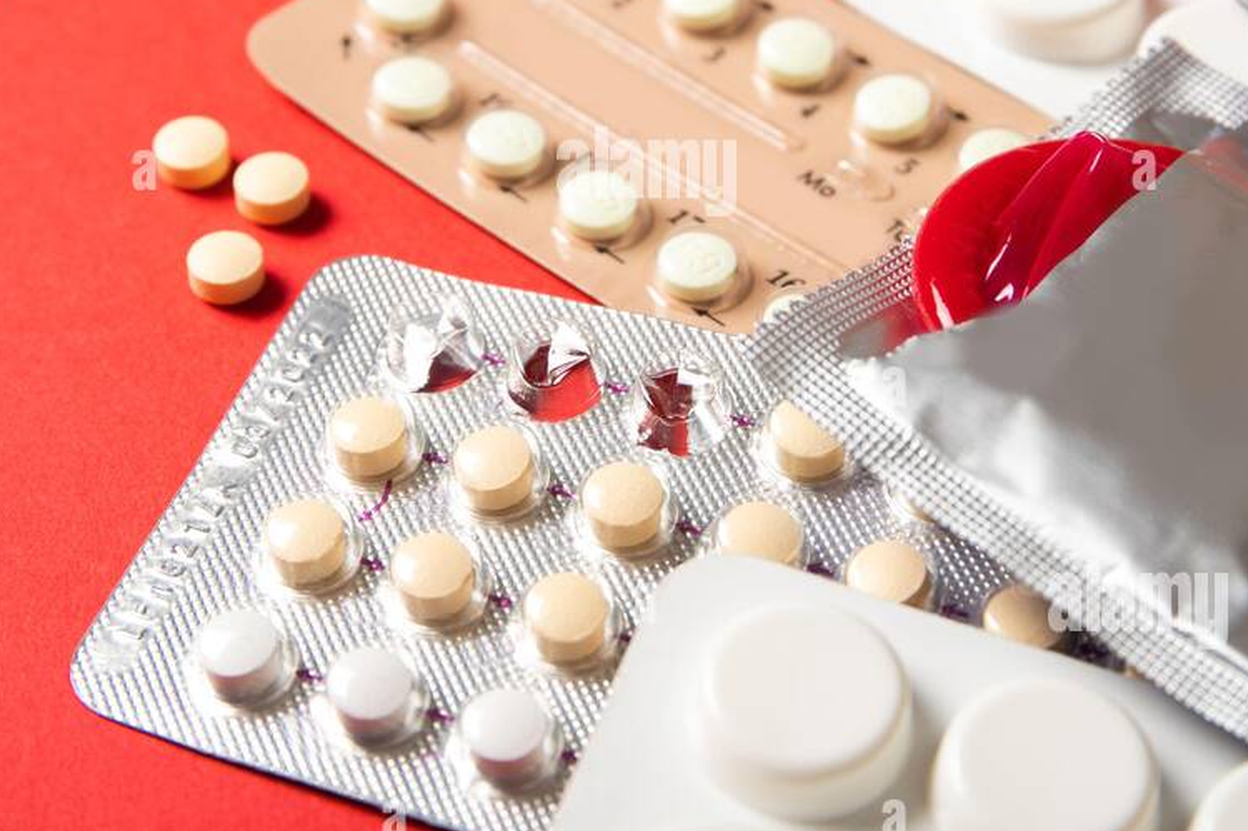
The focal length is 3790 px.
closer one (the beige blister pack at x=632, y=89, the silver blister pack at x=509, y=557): The silver blister pack.
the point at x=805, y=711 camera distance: 9.0 inches.
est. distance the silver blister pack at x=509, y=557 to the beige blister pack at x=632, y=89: 2.1 inches.
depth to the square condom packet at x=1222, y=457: 9.4 inches.
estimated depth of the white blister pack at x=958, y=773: 8.9 inches.
